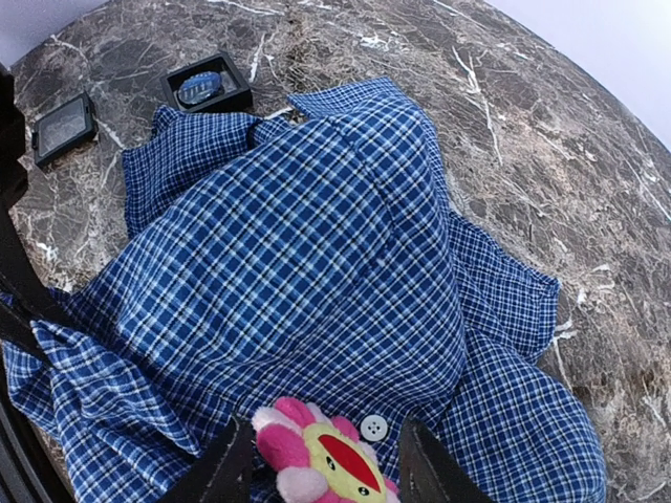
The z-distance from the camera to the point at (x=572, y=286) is 24.1 cm.
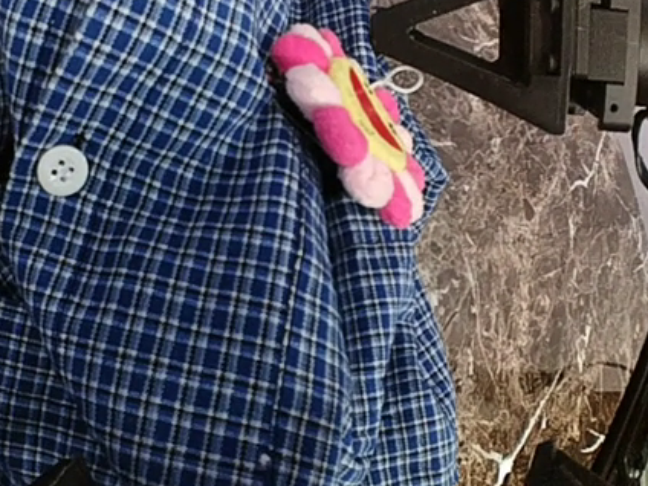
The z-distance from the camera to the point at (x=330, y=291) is 13.0 cm.
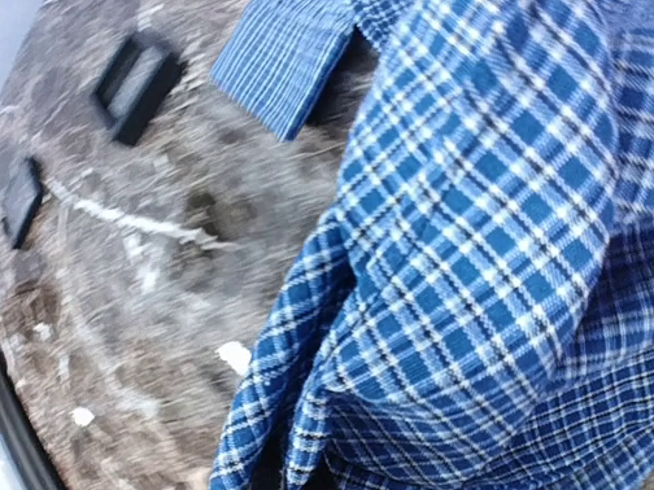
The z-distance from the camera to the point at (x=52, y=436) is 28.4 cm.
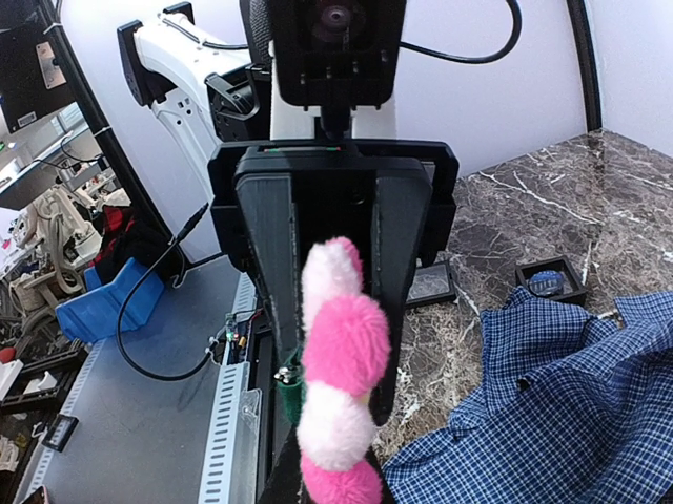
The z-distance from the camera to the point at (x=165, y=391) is 45.9 cm.
